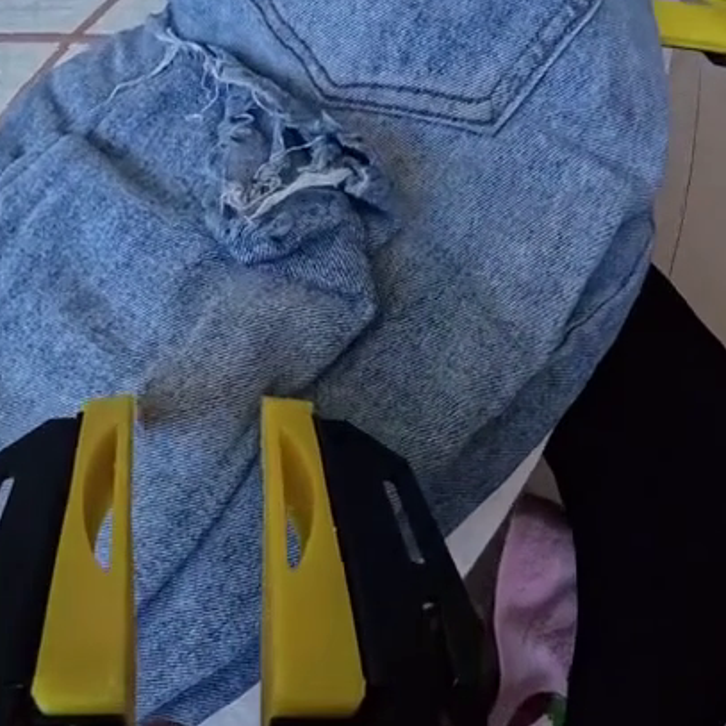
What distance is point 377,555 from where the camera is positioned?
0.277 feet

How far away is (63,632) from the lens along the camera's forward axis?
0.183 ft

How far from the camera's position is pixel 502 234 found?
0.196m

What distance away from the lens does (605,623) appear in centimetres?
31.0

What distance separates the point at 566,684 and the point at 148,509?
356mm

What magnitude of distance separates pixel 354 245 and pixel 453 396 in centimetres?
6.6

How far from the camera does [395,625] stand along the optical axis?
73 mm

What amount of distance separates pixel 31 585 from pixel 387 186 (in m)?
0.189

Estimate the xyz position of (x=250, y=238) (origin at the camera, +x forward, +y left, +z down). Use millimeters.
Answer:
(181, 40, -47)

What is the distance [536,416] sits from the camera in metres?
0.204

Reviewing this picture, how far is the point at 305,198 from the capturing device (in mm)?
189

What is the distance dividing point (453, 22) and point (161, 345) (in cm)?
17.6

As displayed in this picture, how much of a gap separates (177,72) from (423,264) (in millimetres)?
155

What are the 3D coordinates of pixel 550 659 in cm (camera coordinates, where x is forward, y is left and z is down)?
(36.2, -16.9, 22.6)

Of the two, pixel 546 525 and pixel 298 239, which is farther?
pixel 546 525

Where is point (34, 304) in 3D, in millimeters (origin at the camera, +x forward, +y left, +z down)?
(178, 136, -28)

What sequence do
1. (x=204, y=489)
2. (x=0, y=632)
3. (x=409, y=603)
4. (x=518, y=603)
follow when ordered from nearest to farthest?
(x=0, y=632) < (x=409, y=603) < (x=204, y=489) < (x=518, y=603)

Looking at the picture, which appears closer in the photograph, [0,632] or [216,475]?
[0,632]

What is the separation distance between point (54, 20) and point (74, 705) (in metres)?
0.442

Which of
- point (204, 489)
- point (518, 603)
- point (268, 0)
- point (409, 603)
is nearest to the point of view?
point (409, 603)

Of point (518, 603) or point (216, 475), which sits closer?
point (216, 475)

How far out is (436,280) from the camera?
197 mm

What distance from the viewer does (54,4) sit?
29.7 centimetres
